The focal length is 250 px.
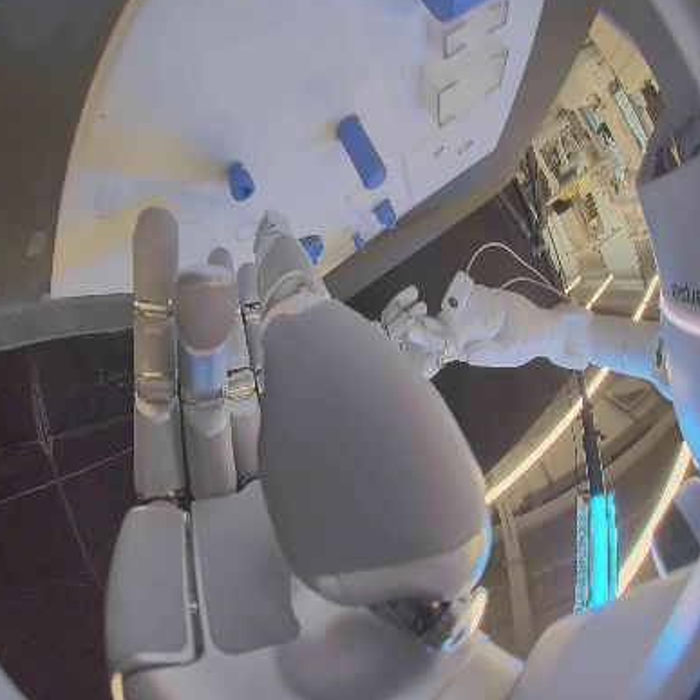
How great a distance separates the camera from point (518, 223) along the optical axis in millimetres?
665

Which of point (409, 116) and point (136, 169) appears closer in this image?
point (136, 169)

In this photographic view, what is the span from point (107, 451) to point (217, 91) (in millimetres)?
774

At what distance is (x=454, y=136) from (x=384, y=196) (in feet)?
0.338

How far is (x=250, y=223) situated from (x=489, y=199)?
2.652 feet

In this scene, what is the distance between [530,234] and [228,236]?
2.903 feet

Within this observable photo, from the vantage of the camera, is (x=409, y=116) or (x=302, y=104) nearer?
(x=302, y=104)

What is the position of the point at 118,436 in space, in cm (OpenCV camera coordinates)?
(-64.6, 21.9, 47.9)

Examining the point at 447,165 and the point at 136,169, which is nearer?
the point at 136,169

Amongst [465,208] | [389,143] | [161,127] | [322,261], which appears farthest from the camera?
[465,208]

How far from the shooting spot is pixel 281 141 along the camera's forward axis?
0.422 ft

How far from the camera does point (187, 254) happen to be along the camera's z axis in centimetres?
16.8

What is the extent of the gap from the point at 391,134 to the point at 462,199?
0.404 meters

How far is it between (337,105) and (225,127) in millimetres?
73

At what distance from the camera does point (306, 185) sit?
18.4 cm

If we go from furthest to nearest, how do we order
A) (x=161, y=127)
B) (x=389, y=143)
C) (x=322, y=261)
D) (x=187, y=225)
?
(x=322, y=261) > (x=389, y=143) > (x=187, y=225) > (x=161, y=127)

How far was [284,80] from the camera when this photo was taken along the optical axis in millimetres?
92

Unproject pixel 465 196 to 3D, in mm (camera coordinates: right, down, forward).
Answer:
(273, -272, 483)

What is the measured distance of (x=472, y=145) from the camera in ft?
0.869

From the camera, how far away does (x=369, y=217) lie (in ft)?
1.039

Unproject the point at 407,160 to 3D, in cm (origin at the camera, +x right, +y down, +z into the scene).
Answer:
(6.6, -15.8, 22.4)

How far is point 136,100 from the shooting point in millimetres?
54

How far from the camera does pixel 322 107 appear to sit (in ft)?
0.398
